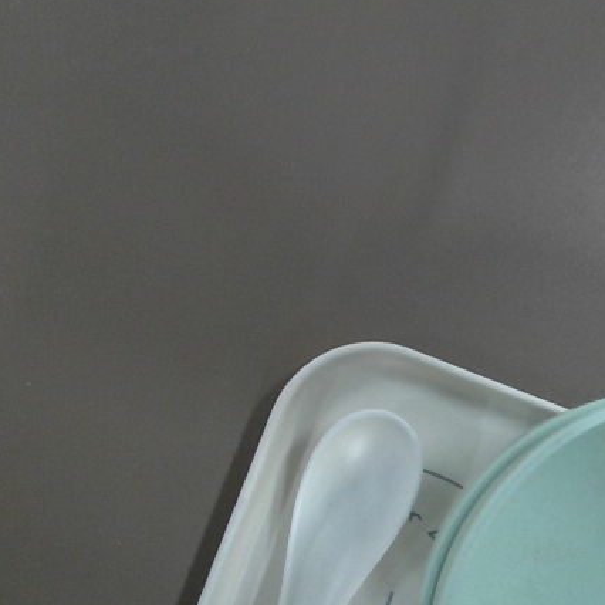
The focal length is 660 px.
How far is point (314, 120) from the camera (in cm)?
23.2
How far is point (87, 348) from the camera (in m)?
0.220
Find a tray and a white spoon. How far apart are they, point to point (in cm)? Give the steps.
Tray: at (466, 416), depth ≈ 22.7 cm
White spoon: at (362, 473), depth ≈ 21.0 cm
Offset across the image ≈ 3.8 cm
Depth offset = 22.7 - 21.0 = 1.7 cm
Distance = sqrt(offset across the image^2 + depth offset^2) = sqrt(3.8^2 + 1.7^2) = 4.2 cm
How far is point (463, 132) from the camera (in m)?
0.237
